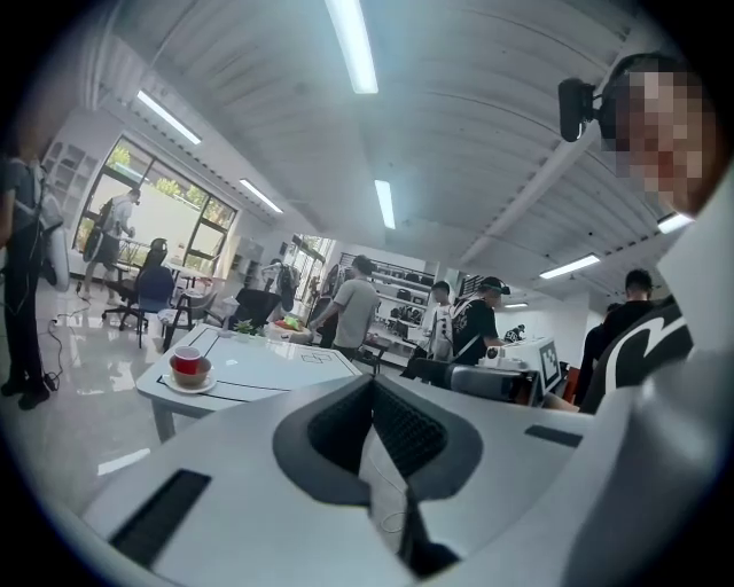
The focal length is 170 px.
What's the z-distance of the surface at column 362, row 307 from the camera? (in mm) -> It's roughly 1666 mm from the lens.
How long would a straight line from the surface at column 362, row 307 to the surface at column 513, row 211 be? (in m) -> Close to 2.271 m.
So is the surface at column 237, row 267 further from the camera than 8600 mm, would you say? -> no
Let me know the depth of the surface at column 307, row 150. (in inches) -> Maybe 75.2 in.
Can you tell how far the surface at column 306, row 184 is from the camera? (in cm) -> Roughly 265.6 cm from the viewpoint.
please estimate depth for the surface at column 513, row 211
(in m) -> Depth: 1.744 m.
